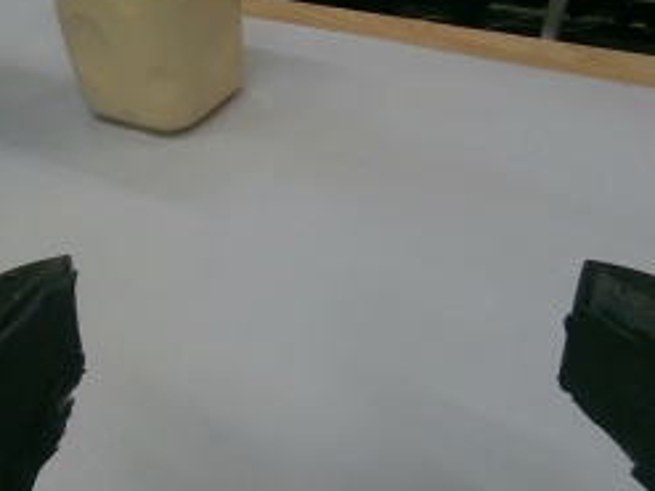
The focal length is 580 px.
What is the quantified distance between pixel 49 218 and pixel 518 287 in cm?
21.7

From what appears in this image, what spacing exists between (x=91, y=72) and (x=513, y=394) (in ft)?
0.885

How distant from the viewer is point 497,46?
0.464m

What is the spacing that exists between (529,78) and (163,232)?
25.0cm

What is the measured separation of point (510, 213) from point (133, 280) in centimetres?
17.2

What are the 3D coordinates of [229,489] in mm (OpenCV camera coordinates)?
(-30, 75, 173)

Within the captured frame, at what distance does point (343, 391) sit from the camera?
0.200 meters

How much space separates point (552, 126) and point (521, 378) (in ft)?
0.586

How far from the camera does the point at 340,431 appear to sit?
189mm

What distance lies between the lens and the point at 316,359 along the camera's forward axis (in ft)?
0.691

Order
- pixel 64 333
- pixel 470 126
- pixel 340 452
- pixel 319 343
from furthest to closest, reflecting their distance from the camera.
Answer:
pixel 470 126 > pixel 319 343 > pixel 340 452 > pixel 64 333

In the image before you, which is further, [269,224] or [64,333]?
[269,224]

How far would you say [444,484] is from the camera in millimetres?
176

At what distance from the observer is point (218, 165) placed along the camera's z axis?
1.000 feet

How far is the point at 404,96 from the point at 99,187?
0.621 ft

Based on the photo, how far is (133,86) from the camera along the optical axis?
1.005 ft

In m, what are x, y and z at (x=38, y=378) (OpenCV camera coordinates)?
(-0.038, 0.018, 0.072)

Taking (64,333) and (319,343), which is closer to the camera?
(64,333)

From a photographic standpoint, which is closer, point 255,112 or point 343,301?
point 343,301

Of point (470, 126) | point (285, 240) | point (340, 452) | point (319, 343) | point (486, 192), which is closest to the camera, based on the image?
point (340, 452)

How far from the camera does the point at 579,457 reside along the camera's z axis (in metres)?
0.184

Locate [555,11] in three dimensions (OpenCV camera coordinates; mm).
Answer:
(580, -600, 1564)

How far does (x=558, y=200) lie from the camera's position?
0.283 metres
